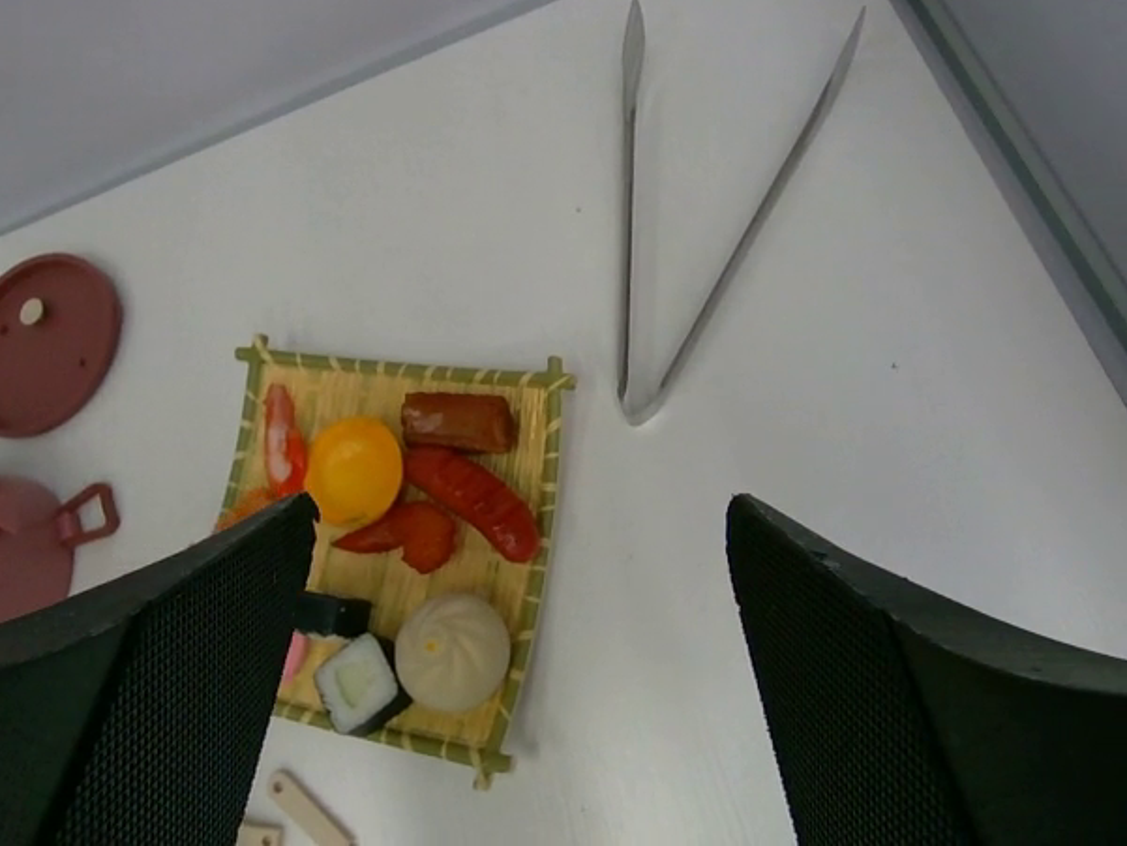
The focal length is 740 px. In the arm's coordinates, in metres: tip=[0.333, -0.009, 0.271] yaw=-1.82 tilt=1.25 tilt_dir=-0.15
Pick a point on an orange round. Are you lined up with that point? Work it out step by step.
Orange round: pixel (355, 460)
Spot straight below the gripper: (655, 610)
Offset right in the picture ≈ -0.159 m
Offset up in the picture ≈ 0.082 m
Picture right, in the arm's axes = (cos(yaw), sin(yaw)) = (cos(-1.82), sin(-1.82)) = (-0.247, -0.969)
Picture up, in the arm's axes = (-sin(yaw), cos(yaw)) = (0.969, -0.247)
Move = offset right · picture right + offset up · picture up = -0.159 · (-0.247, -0.969) + 0.082 · (0.969, -0.247) = (0.119, 0.134) m
New position = tip + move = (0.333, -0.009) + (0.119, 0.134) = (0.452, 0.125) m
Distance to move = √(0.119² + 0.134²) = 0.179 m
Lined up (within 0.02 m)? 0.179 ≥ 0.02, so no
